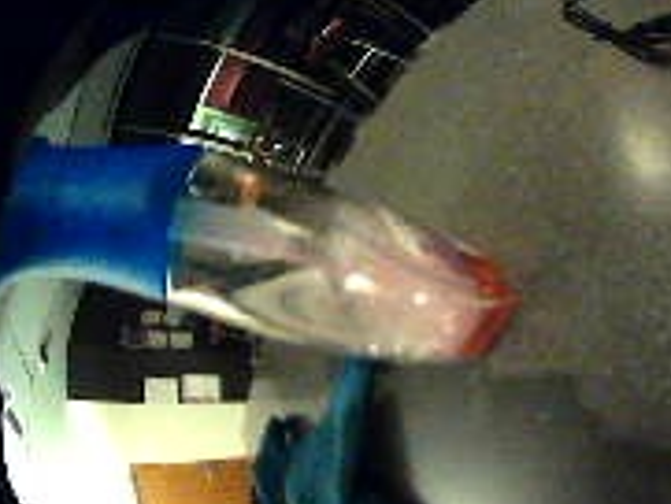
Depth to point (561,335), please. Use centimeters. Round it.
12 centimeters
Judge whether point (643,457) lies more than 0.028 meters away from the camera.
Yes
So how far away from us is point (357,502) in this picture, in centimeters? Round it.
19 centimeters
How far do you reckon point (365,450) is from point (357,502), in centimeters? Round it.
5 centimeters
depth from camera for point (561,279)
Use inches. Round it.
5 inches
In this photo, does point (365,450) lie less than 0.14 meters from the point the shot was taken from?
No
